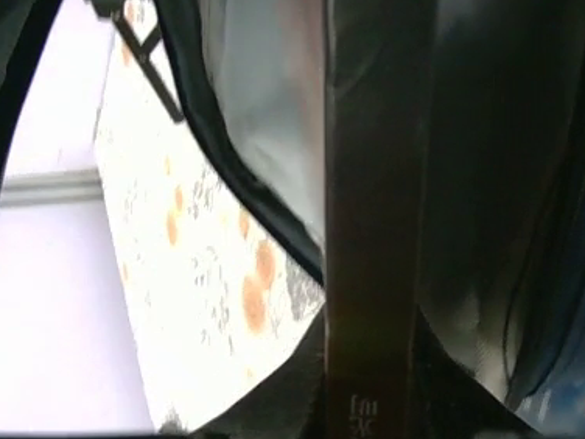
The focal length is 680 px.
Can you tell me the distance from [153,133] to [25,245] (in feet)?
1.215

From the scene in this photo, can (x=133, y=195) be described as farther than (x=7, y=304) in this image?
No

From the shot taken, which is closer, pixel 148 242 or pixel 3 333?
pixel 148 242

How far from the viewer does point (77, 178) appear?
0.949 m

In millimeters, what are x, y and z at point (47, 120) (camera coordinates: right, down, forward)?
(-284, -116, 831)

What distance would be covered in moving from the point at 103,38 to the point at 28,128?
0.173 m

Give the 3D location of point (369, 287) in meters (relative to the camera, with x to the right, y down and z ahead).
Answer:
(0.008, 0.007, 0.068)

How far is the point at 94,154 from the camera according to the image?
3.018 ft

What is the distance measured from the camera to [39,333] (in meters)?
0.860

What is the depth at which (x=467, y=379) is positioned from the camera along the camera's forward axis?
3.74 inches

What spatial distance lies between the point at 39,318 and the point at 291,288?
0.580 meters

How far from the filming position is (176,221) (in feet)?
1.921

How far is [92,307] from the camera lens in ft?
2.942

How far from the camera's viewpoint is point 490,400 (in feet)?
0.279

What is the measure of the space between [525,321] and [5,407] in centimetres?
79.4

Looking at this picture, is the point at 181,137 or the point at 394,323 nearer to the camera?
the point at 394,323

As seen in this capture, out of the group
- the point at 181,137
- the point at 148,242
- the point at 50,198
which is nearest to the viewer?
the point at 181,137

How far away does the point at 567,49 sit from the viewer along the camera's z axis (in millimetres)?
113

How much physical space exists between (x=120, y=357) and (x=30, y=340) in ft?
0.350

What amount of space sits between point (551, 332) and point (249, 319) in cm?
33.5

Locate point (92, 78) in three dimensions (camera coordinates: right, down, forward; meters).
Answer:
(-0.219, -0.156, 0.783)

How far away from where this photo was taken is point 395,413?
3.13 inches

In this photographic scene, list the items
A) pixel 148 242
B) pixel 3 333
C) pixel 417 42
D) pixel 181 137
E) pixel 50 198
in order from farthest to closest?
1. pixel 50 198
2. pixel 3 333
3. pixel 148 242
4. pixel 181 137
5. pixel 417 42
